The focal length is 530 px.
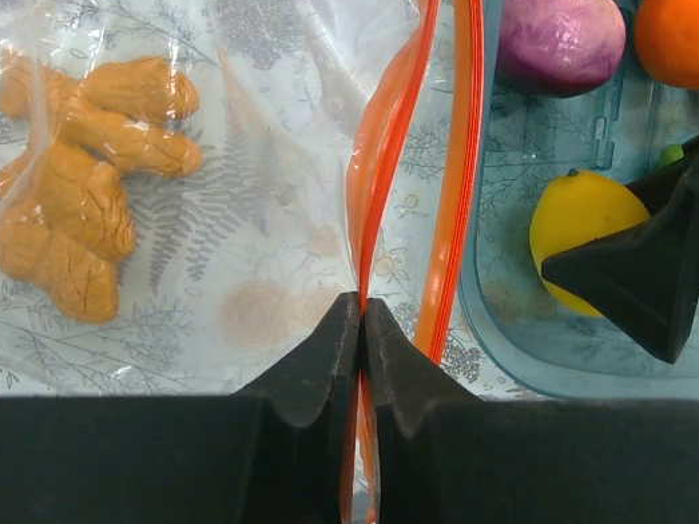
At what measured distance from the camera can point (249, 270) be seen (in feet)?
0.972

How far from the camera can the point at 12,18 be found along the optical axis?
0.842 feet

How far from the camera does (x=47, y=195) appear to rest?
0.236 metres

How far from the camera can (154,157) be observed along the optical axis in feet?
0.786

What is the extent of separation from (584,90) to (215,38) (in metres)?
0.198

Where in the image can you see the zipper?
(384, 187)

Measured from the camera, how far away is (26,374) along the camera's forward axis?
276mm

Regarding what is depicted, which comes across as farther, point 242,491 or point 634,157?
point 634,157

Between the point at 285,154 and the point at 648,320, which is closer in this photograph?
the point at 648,320

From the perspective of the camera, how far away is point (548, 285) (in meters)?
0.303

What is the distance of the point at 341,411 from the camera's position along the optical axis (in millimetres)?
77

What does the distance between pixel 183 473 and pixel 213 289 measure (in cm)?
27.1

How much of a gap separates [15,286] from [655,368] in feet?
1.329

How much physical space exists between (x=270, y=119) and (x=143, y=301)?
120 millimetres

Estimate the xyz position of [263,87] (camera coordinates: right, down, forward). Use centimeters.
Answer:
(-4.7, -9.6, 28.7)

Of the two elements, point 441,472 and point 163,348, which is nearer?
point 441,472

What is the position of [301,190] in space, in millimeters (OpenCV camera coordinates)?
(-27, -41, 298)

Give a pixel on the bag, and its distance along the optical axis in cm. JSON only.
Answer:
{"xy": [243, 54], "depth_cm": 28.3}

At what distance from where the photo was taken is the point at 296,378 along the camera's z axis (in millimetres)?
86
